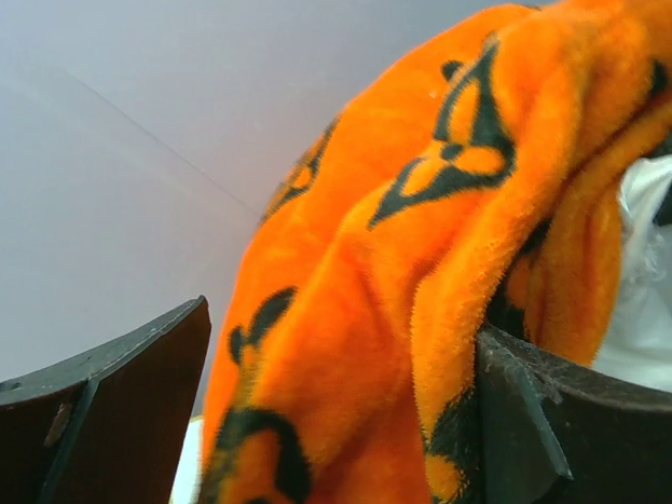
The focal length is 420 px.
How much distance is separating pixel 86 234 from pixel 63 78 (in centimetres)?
18.0

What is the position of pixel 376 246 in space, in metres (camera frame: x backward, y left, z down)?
(-0.135, -0.013, -0.002)

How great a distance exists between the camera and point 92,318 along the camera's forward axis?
1.854 ft

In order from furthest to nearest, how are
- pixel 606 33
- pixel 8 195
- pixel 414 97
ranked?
pixel 8 195 > pixel 414 97 > pixel 606 33

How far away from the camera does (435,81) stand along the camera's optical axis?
197 millimetres

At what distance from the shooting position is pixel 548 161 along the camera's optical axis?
0.12m

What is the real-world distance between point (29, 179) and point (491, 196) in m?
0.51

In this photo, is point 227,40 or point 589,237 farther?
point 227,40

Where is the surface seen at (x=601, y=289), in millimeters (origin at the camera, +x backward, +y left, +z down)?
(-142, -89, 13)

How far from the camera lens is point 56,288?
52.3 centimetres

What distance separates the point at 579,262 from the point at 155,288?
1.844 ft

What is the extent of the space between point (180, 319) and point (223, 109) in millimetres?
456

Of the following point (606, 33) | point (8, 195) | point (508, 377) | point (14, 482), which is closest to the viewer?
point (14, 482)

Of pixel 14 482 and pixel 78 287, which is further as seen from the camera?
pixel 78 287

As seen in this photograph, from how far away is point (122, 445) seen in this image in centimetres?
8.6

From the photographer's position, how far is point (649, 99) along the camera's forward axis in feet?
0.47

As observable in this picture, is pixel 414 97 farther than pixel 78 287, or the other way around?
pixel 78 287

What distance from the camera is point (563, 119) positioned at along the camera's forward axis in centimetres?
12.1

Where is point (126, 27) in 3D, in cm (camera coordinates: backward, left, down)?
(-43.3, 21.8, -23.4)

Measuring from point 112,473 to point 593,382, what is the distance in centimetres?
9.4

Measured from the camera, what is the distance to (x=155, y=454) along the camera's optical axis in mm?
102

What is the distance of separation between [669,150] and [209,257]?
21.84 inches

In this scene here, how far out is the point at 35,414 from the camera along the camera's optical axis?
60mm
